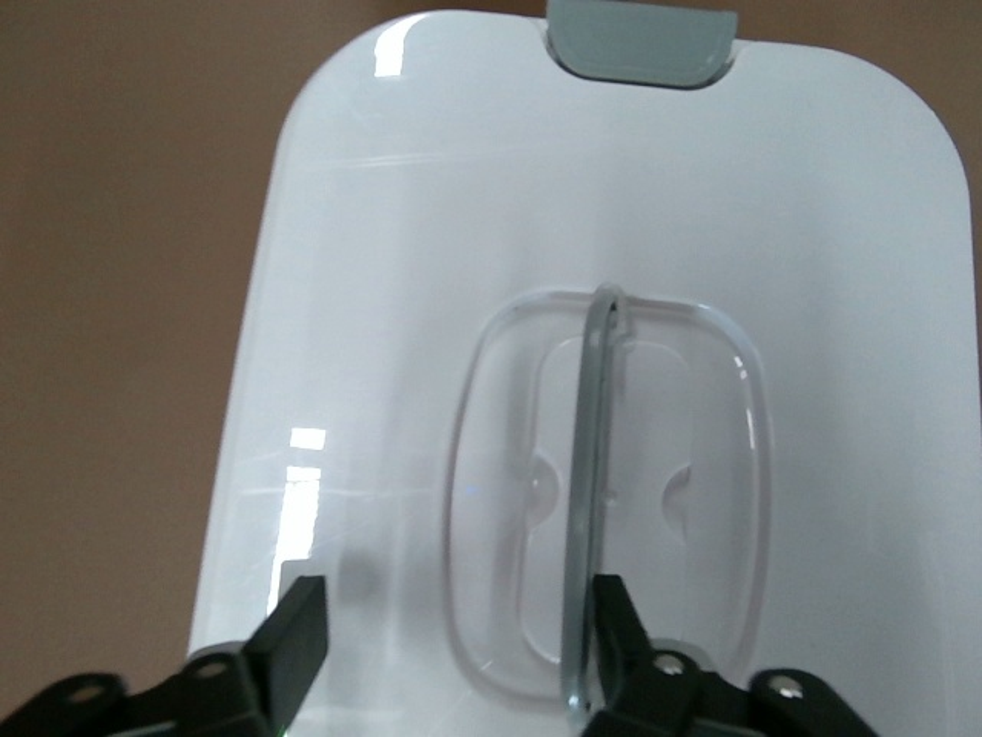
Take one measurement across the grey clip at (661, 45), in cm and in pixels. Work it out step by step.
Actual span: about 7.1 cm
Edge pixels: (546, 34), (730, 53)
Span in pixels = sqrt((730 - 546)^2 + (53 - 34)^2) = 185 px
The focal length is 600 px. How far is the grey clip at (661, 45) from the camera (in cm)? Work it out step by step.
Distance from the camera = focal length * actual span / span in pixels = 600 * 7.1 / 185 = 23.0 cm
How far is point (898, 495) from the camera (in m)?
0.20
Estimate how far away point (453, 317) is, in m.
0.21
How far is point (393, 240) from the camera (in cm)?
21.7
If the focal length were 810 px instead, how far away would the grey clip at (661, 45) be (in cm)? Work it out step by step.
Distance from the camera = focal length * actual span / span in pixels = 810 * 7.1 / 185 = 31.1 cm
